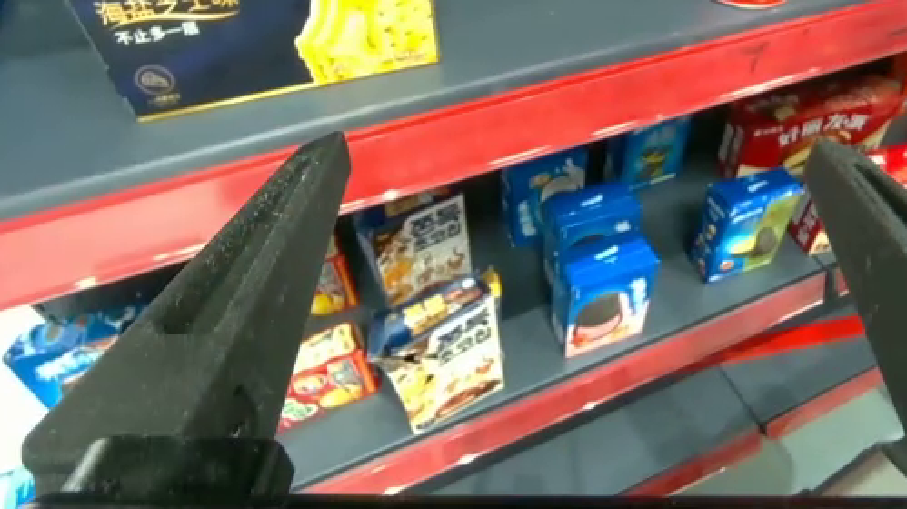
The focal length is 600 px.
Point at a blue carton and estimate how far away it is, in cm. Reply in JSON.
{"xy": [751, 202], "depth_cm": 64.5}
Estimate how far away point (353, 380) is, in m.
0.591
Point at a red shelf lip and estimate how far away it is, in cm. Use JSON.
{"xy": [471, 137], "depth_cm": 31.6}
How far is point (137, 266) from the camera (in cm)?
27.8
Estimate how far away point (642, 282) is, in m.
0.598
